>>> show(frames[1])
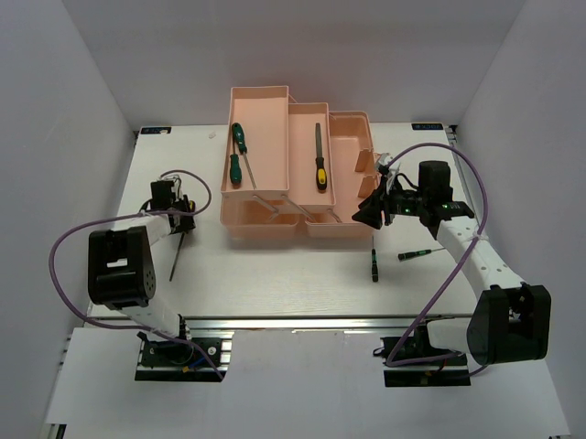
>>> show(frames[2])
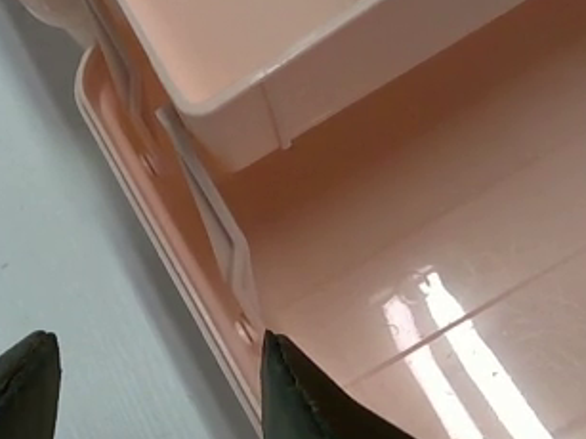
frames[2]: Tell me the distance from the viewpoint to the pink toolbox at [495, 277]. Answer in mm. 319 millimetres
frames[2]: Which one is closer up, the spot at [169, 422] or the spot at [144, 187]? the spot at [144, 187]
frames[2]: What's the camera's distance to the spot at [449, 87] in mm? 349 millimetres
